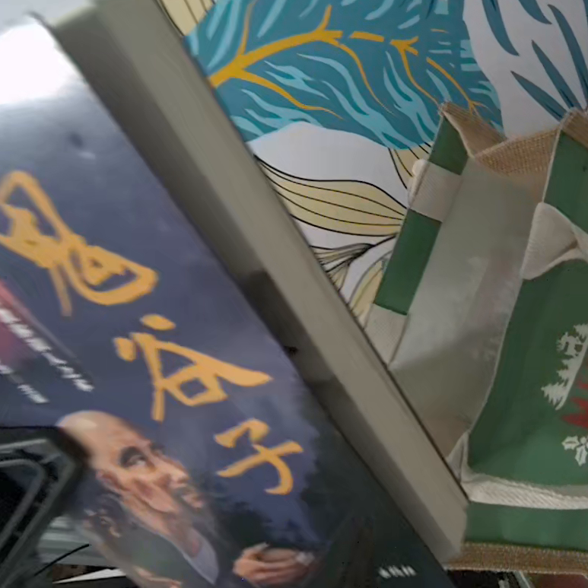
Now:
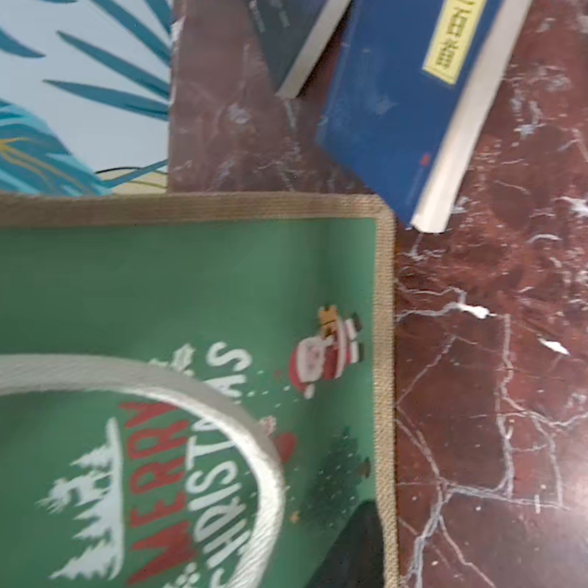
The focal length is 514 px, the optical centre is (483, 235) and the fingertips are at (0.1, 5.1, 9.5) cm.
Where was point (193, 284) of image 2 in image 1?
out of view
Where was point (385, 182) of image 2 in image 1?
out of view
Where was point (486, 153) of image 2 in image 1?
out of view
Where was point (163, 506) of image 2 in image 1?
out of view
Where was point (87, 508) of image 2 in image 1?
[567, 358]
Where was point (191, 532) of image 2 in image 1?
out of view
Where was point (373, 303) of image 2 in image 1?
out of view
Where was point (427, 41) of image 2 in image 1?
out of view
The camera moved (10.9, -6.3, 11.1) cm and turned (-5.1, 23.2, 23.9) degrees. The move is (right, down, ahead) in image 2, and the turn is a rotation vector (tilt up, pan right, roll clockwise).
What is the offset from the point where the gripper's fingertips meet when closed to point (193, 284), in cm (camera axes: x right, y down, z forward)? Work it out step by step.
In image 1: out of view, so can't triangulate
Estimated depth ≈ 24.4 cm
Right of the camera = (x − centre x) × depth / focal length = (193 − 483) × 24.4 / 514 = -13.8 cm
Down from the camera = (y − centre y) × depth / focal length = (284 − 235) × 24.4 / 514 = 2.3 cm
From the fingertips = (right, down, depth) − fingertips = (-13.8, 2.3, 24.4) − (0.1, 5.1, 9.5) = (-13.9, -2.8, 14.9) cm
Between the fingers? no
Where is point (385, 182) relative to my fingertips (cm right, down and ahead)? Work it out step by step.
In image 1: out of view, so can't triangulate
Estimated depth ≈ 31.6 cm
Right of the camera ≈ -6.0 cm
Down from the camera ≈ -3.0 cm
From the fingertips = (right, down, depth) − fingertips = (-6.0, -3.0, 31.6) − (0.1, 5.1, 9.5) = (-6.1, -8.1, 22.1) cm
Between the fingers? no
